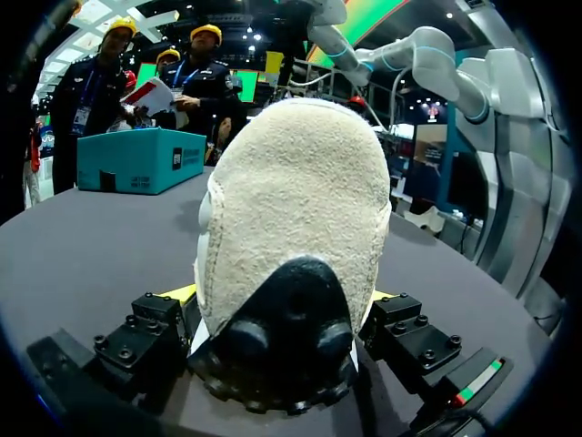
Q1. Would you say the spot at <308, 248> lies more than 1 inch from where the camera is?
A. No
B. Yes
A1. B.

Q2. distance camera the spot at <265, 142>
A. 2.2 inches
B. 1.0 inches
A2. A.

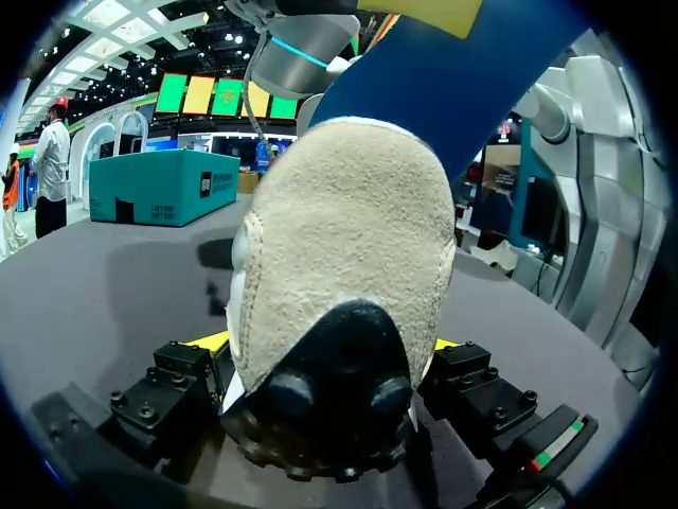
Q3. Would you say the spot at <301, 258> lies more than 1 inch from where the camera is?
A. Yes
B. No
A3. A.

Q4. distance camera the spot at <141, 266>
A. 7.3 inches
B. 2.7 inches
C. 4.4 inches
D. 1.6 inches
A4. A.

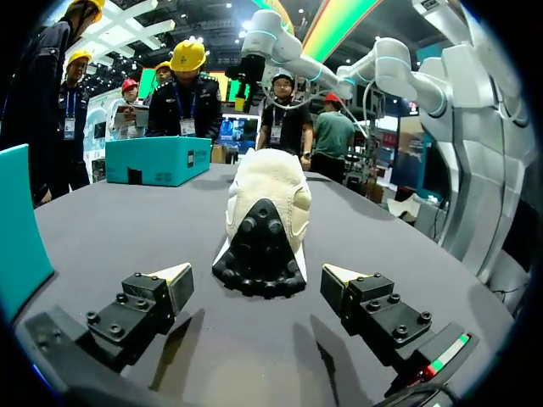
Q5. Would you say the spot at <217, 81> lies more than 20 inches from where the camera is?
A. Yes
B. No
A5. A.

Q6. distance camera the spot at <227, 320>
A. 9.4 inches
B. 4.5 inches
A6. B.

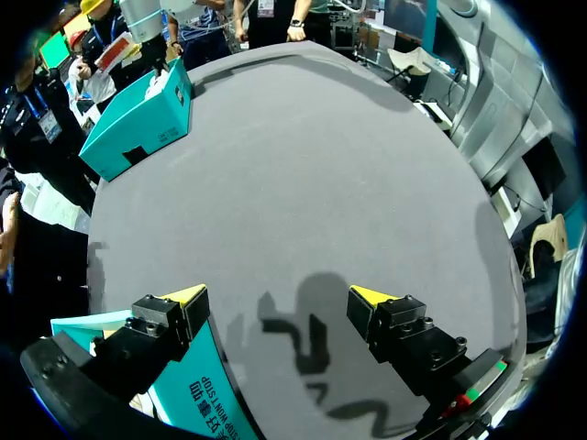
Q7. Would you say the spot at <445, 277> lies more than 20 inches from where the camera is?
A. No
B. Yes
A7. A.

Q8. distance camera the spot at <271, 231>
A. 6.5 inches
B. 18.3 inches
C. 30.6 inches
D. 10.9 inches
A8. D.

